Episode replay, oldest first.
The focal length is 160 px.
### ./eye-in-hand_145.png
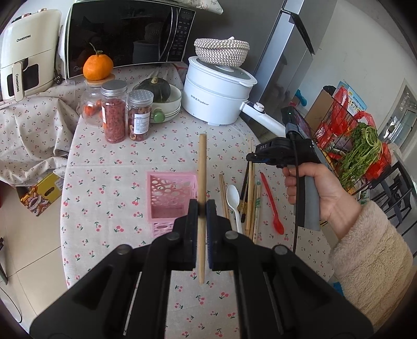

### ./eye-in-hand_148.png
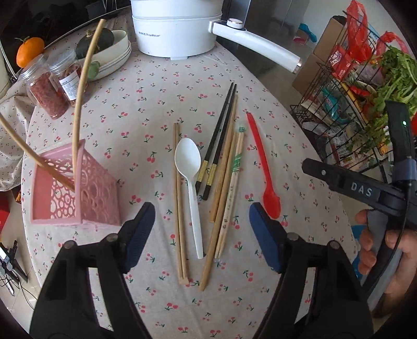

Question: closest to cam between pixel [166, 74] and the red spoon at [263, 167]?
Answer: Pretty sure it's the red spoon at [263, 167].

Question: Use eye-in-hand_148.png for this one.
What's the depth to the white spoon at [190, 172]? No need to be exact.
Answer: Roughly 8 inches from the viewpoint.

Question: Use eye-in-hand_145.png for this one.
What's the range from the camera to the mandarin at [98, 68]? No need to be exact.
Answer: 11 inches.

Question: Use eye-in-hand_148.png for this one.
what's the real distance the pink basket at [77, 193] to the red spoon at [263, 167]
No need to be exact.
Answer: Just about 9 inches.

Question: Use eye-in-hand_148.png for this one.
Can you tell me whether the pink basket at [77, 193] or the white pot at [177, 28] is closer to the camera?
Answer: Closer: the pink basket

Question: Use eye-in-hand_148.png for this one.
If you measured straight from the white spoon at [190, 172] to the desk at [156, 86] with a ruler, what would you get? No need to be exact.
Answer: 8 inches or so.

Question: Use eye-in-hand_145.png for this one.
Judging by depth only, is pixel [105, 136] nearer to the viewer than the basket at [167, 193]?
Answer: Nope

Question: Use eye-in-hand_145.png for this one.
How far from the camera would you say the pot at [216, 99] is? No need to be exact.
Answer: That's 17 inches.

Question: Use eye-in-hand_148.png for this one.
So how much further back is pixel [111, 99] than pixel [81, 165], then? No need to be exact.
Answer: Close to 6 inches.

